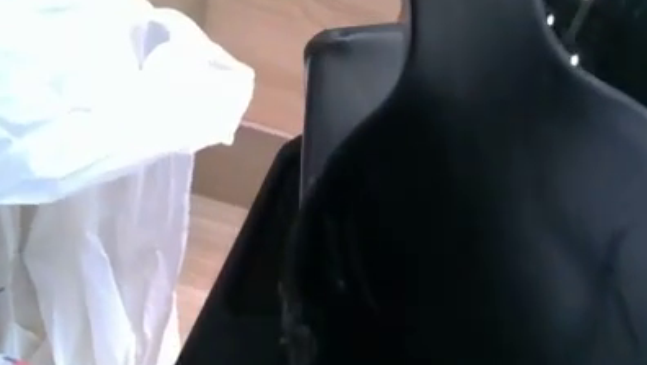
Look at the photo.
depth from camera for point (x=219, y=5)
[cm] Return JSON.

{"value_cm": 68.0}

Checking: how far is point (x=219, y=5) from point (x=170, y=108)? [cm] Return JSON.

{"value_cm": 48.5}

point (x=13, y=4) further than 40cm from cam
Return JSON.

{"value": false}

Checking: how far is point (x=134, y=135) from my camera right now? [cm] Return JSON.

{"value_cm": 22.9}

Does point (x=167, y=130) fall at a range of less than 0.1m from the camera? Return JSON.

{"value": false}

